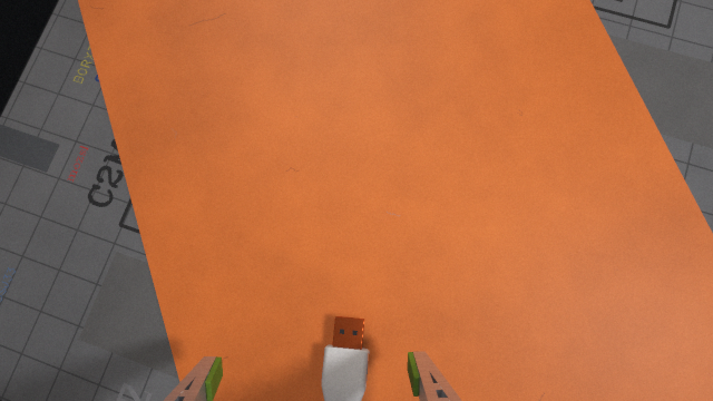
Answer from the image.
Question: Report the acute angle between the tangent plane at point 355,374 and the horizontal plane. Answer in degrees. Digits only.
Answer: 0

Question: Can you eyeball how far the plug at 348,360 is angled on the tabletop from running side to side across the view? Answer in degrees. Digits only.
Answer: 85

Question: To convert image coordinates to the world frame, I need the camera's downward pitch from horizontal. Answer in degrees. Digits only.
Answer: 78

